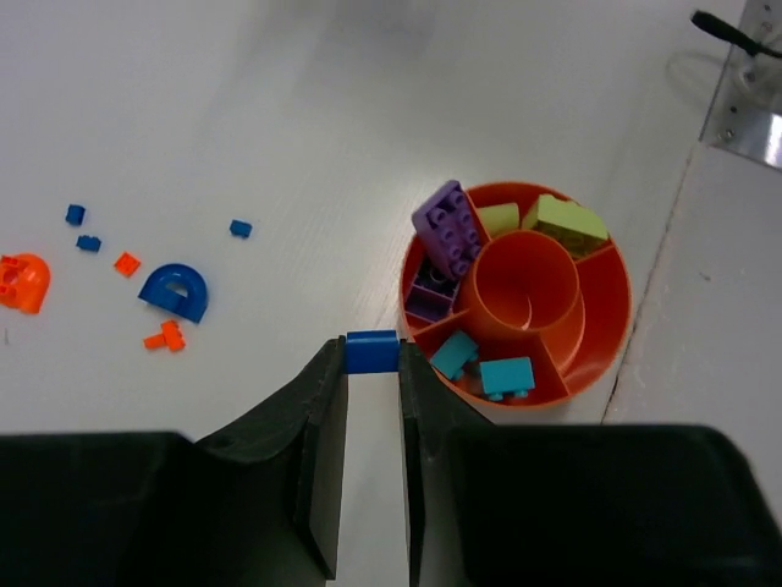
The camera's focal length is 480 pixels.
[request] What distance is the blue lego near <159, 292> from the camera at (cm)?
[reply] 37.8
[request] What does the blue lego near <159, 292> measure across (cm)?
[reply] 4.9
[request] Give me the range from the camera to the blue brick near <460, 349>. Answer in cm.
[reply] 32.7
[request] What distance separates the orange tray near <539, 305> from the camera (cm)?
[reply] 34.9
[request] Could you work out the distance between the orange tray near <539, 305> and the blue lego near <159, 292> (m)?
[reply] 0.294
